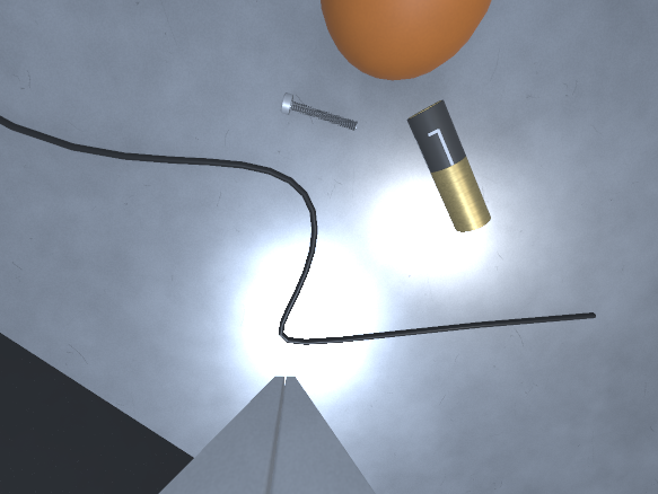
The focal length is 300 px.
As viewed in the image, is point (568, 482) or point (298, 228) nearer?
point (298, 228)

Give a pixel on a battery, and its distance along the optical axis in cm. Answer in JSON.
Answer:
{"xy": [449, 167], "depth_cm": 14.3}

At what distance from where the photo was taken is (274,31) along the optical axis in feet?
0.450

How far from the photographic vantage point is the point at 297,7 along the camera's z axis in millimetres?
135

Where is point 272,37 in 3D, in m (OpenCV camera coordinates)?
(-0.027, -0.100, 0.138)

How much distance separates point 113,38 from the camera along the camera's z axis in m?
0.133

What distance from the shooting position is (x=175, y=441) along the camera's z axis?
19.6 centimetres

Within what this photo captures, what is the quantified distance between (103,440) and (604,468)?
58.5cm

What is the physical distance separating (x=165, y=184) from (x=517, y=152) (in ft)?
0.618

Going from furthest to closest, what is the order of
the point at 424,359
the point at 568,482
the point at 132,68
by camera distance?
the point at 568,482 → the point at 424,359 → the point at 132,68

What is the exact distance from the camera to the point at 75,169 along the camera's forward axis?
14.7cm

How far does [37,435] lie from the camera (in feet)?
1.262

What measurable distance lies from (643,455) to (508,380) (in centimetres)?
13.7

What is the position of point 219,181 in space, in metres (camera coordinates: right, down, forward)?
(-0.057, -0.035, 0.153)

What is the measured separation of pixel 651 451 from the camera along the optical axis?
231 millimetres

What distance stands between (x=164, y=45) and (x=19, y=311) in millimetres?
164

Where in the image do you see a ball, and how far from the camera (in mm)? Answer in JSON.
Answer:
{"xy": [403, 15], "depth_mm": 91}

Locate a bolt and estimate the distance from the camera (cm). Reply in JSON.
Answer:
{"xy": [314, 113], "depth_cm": 14.2}

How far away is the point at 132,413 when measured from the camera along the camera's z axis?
0.615ft

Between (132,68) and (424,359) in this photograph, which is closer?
(132,68)
